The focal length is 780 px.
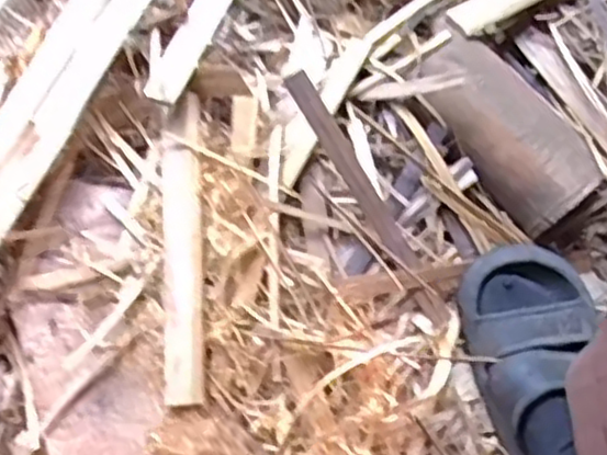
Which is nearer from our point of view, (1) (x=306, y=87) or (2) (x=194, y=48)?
(1) (x=306, y=87)

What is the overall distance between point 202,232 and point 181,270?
0.102 ft

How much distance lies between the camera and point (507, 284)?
0.59 metres

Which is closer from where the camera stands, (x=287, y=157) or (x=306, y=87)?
(x=306, y=87)

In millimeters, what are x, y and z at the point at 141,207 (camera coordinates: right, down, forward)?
(-122, -15, 600)

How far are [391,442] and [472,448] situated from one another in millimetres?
66

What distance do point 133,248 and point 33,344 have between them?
0.10 meters

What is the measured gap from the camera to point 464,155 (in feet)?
1.95

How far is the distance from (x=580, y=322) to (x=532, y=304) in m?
0.04

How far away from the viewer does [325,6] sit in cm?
61.3

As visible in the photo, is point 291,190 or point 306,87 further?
point 291,190

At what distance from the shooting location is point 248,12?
2.191 feet

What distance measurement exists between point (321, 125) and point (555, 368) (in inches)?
9.63

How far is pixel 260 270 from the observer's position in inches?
22.32

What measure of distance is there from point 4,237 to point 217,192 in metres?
0.15

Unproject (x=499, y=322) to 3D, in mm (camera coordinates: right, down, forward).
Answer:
(149, 73, 582)

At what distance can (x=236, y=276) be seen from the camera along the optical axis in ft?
1.81

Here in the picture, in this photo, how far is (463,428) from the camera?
1.984 ft

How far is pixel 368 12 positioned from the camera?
60.3 centimetres

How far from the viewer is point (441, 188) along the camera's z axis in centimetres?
59.2

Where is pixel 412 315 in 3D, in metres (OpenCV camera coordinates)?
(0.084, 0.068, 0.600)
